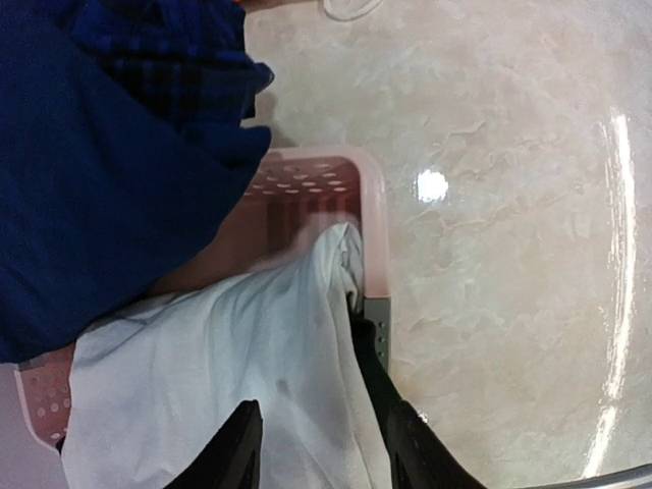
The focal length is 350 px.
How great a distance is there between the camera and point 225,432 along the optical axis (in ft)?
0.239

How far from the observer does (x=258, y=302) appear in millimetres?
173

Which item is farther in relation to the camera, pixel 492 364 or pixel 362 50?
pixel 362 50

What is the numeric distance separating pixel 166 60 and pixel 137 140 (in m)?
0.029

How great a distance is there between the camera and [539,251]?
0.648 ft

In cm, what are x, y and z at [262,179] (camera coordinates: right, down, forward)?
(-3.3, -3.2, 18.3)

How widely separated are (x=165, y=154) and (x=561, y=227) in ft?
0.756

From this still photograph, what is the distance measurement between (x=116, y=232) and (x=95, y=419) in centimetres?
16.0

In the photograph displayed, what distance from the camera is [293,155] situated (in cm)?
14.8

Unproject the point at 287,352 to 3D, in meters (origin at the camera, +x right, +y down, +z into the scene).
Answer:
(-0.016, 0.050, 0.147)

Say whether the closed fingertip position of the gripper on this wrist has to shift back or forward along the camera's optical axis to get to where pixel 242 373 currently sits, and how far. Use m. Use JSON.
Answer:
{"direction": "forward", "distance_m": 0.075}

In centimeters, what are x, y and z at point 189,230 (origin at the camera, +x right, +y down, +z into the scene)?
(-5.8, -0.4, 14.2)

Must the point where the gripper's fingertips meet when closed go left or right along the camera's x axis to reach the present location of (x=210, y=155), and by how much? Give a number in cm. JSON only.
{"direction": "left", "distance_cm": 3.9}

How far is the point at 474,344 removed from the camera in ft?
0.673

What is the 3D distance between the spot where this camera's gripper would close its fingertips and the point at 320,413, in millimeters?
42

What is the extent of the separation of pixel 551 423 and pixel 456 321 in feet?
0.372

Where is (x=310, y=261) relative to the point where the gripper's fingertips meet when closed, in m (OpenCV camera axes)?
(-0.006, -0.043, 0.056)

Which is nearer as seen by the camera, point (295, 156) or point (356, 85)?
point (295, 156)

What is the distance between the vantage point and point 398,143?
22.0cm

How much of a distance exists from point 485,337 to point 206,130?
201mm

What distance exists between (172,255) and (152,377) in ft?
0.306

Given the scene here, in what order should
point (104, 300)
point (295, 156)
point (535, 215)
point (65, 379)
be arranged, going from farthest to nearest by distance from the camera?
point (65, 379) > point (535, 215) > point (104, 300) > point (295, 156)

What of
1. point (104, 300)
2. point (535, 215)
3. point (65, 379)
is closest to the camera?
point (104, 300)

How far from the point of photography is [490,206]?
20.6 cm

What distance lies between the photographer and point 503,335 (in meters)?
0.201

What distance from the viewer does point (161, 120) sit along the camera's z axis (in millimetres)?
101

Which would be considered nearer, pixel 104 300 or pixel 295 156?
pixel 295 156
